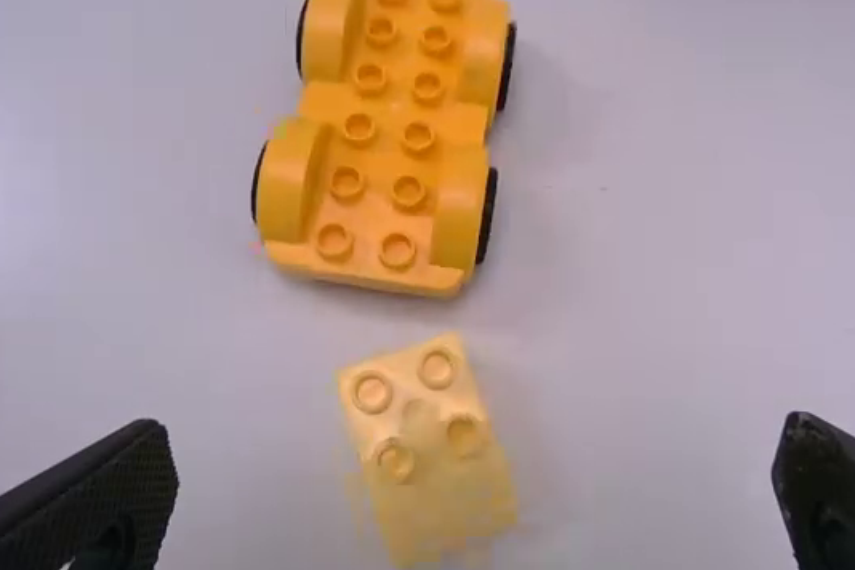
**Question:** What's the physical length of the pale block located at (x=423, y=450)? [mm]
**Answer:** The longest measurement of the pale block located at (x=423, y=450) is around 52 mm.

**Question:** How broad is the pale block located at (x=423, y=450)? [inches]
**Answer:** In reality, the pale block located at (x=423, y=450) is 1.2 in wide.

